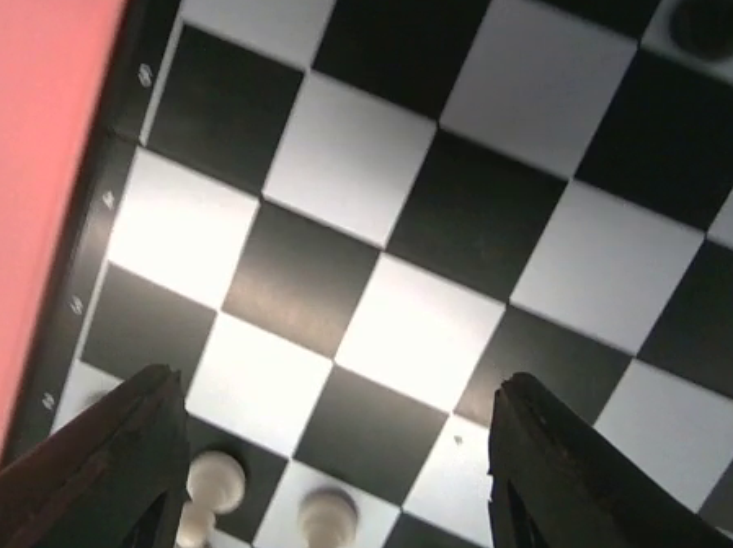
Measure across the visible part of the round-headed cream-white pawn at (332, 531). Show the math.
Physical size ≈ 1.4 cm
Opposite edges: (301, 531), (355, 531)
Size in pixels = 355 - 301 = 54 px
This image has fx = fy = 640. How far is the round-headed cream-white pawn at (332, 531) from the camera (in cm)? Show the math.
Distance from the camera = focal length × physical size / size in pixels = 640 × 1.4 / 54 = 16.6 cm
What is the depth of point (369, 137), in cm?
14.6
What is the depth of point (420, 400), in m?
0.158
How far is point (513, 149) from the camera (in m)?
0.141
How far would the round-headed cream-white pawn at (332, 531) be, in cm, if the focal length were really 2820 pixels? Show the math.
Distance from the camera = focal length × physical size / size in pixels = 2820 × 1.4 / 54 = 73.1 cm
